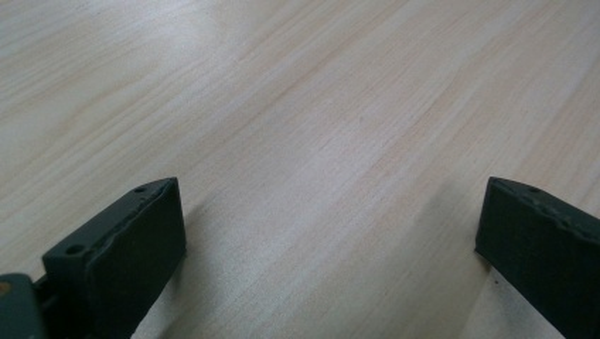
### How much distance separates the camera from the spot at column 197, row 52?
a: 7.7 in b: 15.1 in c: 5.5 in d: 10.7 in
c

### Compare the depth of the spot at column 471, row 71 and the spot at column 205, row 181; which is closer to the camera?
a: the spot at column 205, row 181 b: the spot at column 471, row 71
a

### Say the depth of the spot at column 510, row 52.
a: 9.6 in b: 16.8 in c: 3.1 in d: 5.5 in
d

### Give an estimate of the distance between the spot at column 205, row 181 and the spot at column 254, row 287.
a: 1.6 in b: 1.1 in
a

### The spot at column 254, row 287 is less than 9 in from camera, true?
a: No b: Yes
b

